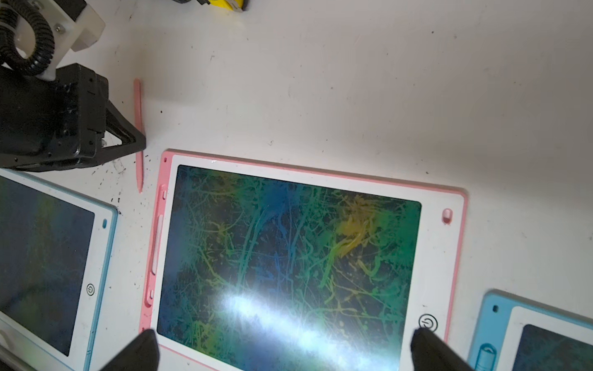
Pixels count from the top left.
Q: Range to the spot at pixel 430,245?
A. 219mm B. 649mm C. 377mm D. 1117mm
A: A. 219mm
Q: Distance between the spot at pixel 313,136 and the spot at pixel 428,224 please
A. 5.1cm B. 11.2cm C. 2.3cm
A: B. 11.2cm
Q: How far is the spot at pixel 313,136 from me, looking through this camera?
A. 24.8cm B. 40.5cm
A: A. 24.8cm
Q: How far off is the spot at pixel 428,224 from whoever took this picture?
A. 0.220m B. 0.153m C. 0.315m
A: A. 0.220m
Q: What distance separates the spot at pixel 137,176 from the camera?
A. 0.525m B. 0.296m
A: B. 0.296m
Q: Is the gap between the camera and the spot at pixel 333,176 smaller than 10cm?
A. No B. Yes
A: A. No
